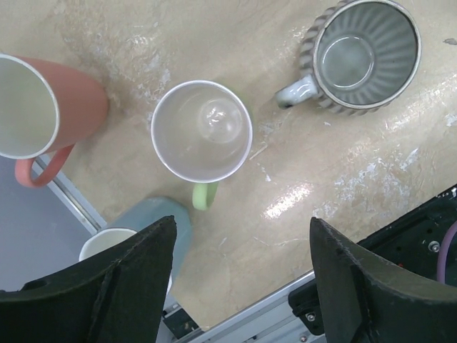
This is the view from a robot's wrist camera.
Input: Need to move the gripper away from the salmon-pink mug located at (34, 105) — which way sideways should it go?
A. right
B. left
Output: A. right
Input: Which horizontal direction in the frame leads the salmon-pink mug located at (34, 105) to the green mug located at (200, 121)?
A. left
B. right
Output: B. right
